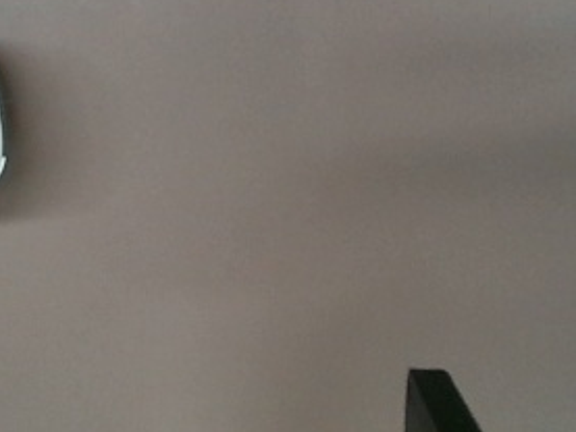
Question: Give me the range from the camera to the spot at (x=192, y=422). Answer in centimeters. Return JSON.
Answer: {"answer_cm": 69.9}

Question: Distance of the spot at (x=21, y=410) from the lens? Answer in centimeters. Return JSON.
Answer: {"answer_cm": 69.0}

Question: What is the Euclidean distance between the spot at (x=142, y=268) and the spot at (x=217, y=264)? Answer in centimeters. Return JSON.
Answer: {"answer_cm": 6.1}

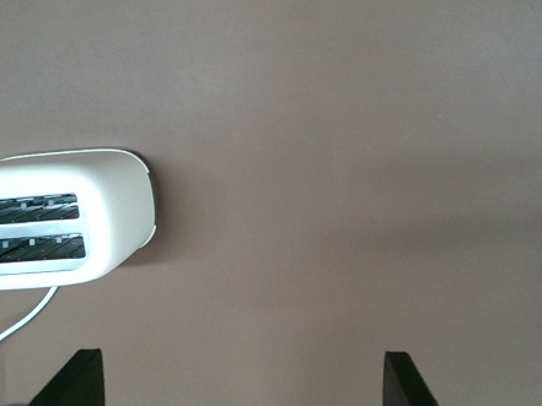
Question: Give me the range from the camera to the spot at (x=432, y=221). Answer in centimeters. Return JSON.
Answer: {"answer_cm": 62.5}

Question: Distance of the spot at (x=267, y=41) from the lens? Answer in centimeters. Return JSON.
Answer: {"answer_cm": 59.2}

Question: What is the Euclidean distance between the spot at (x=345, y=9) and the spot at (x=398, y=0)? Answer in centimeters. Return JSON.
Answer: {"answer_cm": 6.5}

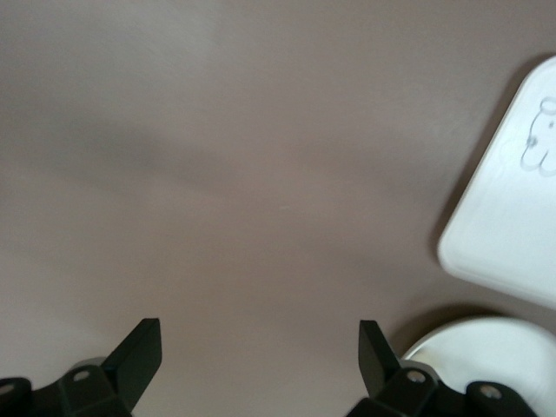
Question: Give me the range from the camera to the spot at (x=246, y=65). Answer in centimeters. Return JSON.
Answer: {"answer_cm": 30.5}

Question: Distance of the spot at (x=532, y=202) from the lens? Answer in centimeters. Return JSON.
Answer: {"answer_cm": 32.6}

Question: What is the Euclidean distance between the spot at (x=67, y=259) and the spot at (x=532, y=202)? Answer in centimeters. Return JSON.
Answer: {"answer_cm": 49.6}

